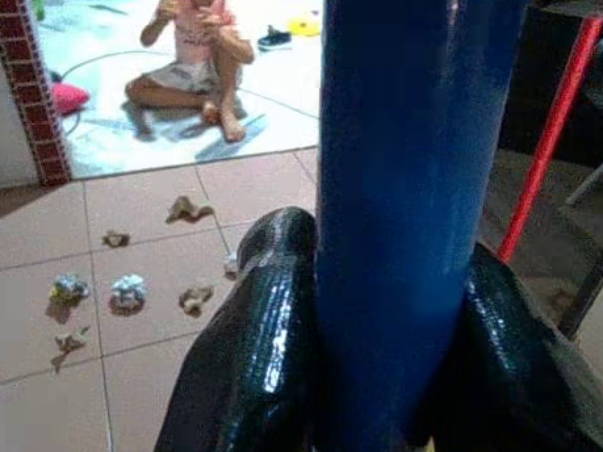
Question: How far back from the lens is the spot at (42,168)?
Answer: 121.3 cm, roughly.

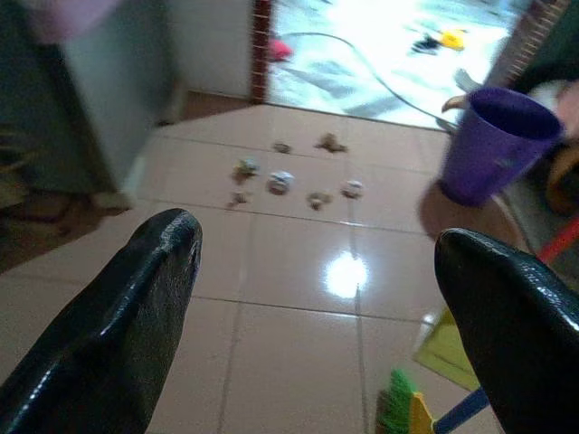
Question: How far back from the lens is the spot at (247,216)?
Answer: 100.3 cm, roughly.

